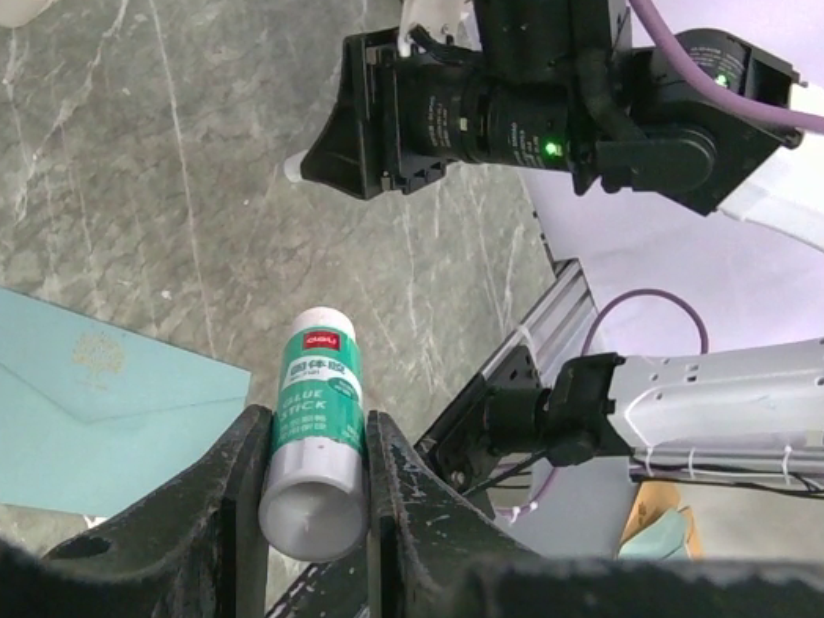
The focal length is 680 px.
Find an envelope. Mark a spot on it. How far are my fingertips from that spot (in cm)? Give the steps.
Where the fingertips would meet: at (324, 422), depth ≈ 14.9 cm
Envelope: at (22, 408), depth ≈ 36.5 cm
Ahead = object depth − fingertip depth = 36.5 − 14.9 = 21.6 cm
Right of the fingertips ≈ -17.2 cm
Down from the fingertips ≈ 1.8 cm
Distance = √(ahead² + right² + down²) = √(21.6² + (-17.2)² + 1.8²) = 27.7 cm
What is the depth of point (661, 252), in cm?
79.3
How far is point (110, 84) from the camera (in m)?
0.423
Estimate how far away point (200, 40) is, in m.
0.475
